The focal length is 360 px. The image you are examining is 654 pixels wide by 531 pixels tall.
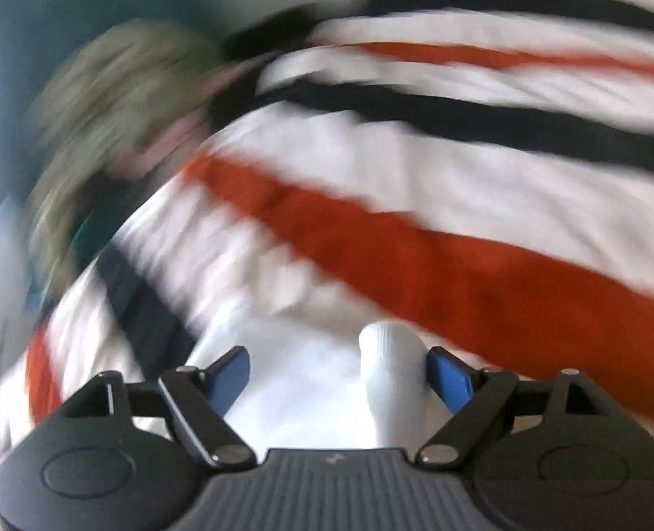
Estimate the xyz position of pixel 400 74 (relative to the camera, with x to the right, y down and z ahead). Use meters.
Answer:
(0.103, -0.274, 0.451)

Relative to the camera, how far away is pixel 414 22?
555 millimetres

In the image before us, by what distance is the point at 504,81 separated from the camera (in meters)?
0.355

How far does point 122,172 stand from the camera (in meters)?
1.000

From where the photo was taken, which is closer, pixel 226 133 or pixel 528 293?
pixel 528 293

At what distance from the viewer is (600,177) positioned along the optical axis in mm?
217

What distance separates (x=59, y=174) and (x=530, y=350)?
55.59 inches

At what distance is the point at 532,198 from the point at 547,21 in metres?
0.415

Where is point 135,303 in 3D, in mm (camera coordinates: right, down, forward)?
(-223, 43, 370)

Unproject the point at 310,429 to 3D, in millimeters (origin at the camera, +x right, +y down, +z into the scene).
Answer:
(-10, 97, 196)

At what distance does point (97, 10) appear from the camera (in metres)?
1.022

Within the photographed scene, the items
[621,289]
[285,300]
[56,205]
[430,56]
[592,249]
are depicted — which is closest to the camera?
[621,289]

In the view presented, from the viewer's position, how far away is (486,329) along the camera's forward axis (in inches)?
7.80

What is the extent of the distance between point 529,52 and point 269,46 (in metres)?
1.281

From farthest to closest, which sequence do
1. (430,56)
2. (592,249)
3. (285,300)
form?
1. (430,56)
2. (285,300)
3. (592,249)

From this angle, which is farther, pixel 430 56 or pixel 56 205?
pixel 56 205

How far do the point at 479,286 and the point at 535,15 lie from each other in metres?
0.523

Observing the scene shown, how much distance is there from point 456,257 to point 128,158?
3.631 ft

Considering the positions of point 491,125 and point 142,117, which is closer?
point 491,125

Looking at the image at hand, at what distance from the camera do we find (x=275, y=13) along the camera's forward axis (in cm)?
132.6

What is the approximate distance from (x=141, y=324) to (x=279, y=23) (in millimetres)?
1453

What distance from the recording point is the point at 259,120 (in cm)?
50.9

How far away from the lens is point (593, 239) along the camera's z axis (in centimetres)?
19.4
